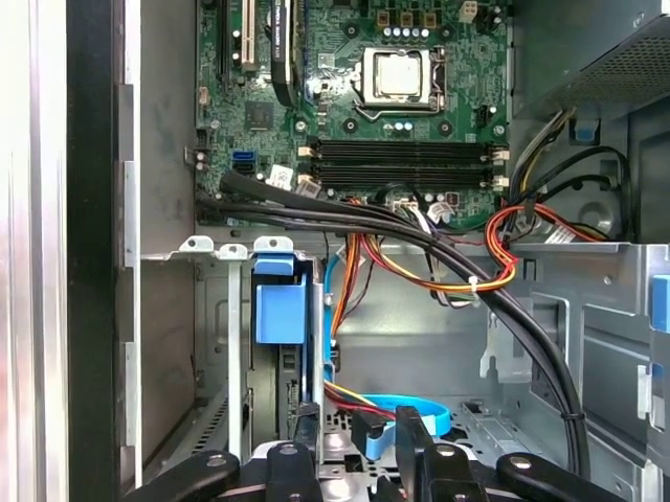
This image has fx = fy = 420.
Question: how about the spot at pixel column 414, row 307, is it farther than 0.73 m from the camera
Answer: no

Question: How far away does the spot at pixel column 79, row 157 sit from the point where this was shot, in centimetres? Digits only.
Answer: 16.5

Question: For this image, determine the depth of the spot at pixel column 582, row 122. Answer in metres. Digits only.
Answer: 0.340

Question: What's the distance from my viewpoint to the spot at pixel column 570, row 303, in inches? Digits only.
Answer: 9.6

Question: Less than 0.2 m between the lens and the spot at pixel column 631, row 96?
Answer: no

